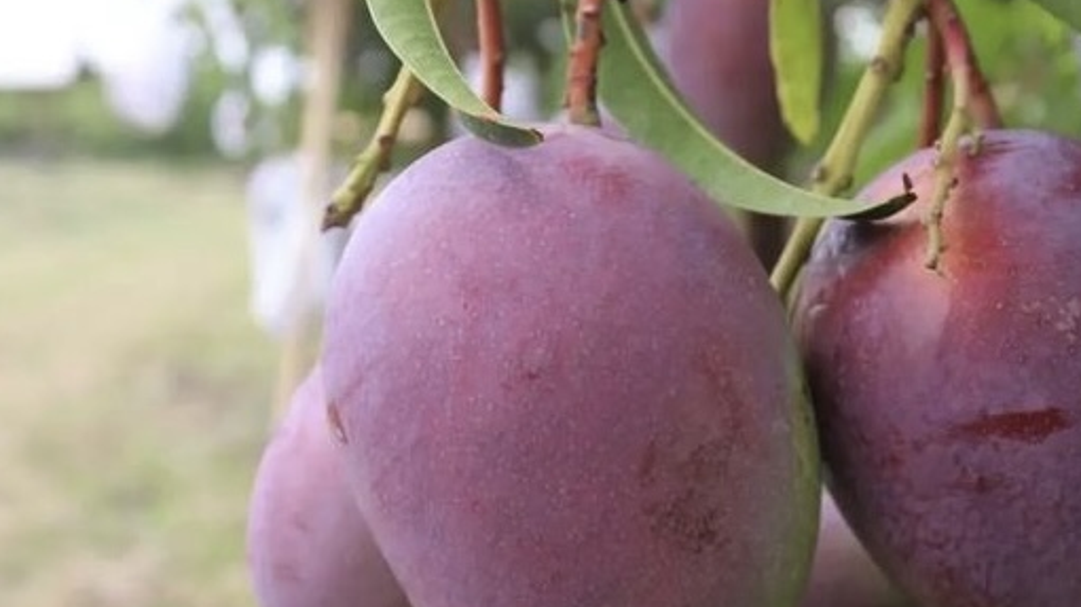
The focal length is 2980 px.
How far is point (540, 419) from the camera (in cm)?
54.3
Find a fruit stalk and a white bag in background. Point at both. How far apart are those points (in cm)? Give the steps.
Fruit stalk: at (855, 121), depth ≈ 62.2 cm
White bag in background: at (284, 244), depth ≈ 318.7 cm
Gap across the image ≈ 47.5 cm
Depth gap = 318.7 - 62.2 = 256.5 cm
Distance = √(gap across the image² + depth gap²) = √(47.5² + 256.5²) = 260.9 cm
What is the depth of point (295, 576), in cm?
67.1
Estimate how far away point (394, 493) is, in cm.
56.2
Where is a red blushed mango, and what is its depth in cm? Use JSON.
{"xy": [576, 438], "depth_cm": 54.4}
